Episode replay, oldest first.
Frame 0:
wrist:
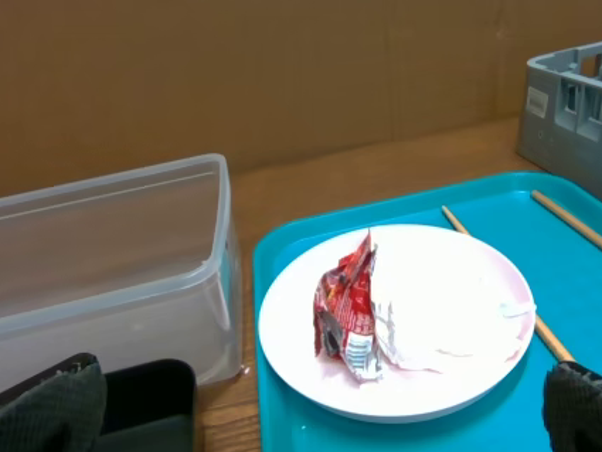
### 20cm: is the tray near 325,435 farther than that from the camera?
Yes.

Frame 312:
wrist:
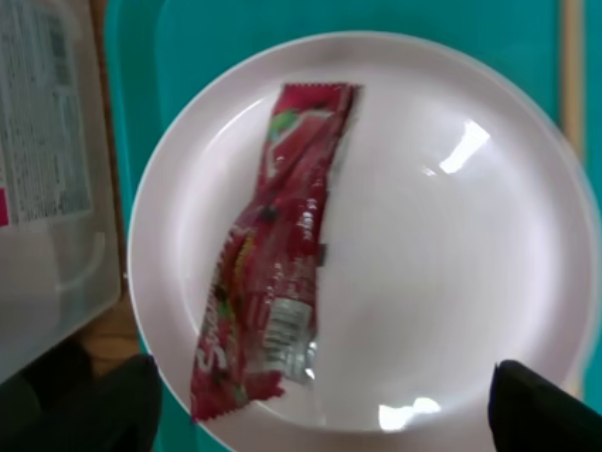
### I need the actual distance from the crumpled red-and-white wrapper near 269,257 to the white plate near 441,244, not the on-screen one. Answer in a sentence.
A string stretched from the crumpled red-and-white wrapper near 269,257 to the white plate near 441,244 would measure 7.1cm.

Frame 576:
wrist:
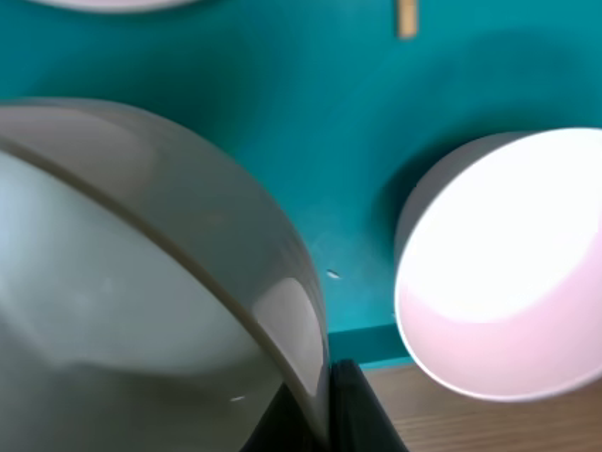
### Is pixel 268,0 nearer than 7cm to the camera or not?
No.

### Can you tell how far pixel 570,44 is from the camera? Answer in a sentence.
The depth of pixel 570,44 is 18.4cm.

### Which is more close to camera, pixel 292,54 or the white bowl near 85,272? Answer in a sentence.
Of pixel 292,54 and the white bowl near 85,272, the one in front from the camera's view is the white bowl near 85,272.

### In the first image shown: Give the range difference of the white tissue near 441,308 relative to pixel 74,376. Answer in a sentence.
Depth-wise, the white tissue near 441,308 exceeds pixel 74,376 by 24.1cm.

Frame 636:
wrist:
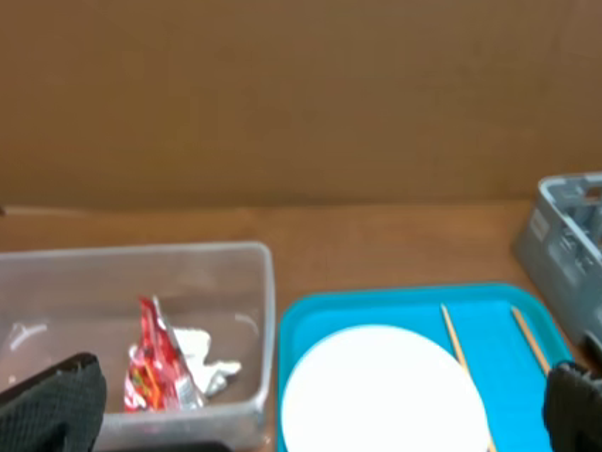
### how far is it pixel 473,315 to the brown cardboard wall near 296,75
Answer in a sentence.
Measured in 3D, the distance from pixel 473,315 to the brown cardboard wall near 296,75 is 35.7cm.

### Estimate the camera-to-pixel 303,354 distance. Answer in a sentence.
In camera coordinates, pixel 303,354 has a depth of 49.6cm.

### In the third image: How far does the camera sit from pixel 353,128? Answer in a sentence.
The distance between the lens and pixel 353,128 is 19.4cm.

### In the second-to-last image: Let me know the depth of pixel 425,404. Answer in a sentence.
Along the camera's viewing axis, pixel 425,404 is 26.0cm out.

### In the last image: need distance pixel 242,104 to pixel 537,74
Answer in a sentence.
In the real scene, pixel 242,104 and pixel 537,74 are separated by 37.4cm, point to point.

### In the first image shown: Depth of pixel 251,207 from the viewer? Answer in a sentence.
The range from the camera to pixel 251,207 is 53.0cm.

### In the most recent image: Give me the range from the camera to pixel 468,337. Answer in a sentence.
Measured from the camera, pixel 468,337 is 50.4cm away.

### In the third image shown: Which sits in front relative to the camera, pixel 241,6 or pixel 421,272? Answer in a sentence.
Pixel 241,6 and pixel 421,272 differ in depth, and the closer of them is pixel 241,6.

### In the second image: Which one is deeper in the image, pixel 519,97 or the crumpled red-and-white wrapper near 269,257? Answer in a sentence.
Depth comparison of the crumpled red-and-white wrapper near 269,257 and pixel 519,97: the farther is the crumpled red-and-white wrapper near 269,257.

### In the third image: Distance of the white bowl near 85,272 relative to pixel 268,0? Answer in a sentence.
As the crow flies, pixel 268,0 to the white bowl near 85,272 is 11.8cm.

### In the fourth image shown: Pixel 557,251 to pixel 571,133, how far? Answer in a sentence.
The vector from pixel 557,251 to pixel 571,133 has a length of 20.4cm.

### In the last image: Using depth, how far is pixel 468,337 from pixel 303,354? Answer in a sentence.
The segment joining pixel 468,337 and pixel 303,354 has a length of 18.3cm.

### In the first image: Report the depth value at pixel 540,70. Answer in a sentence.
The camera sees pixel 540,70 at a depth of 44.7cm.

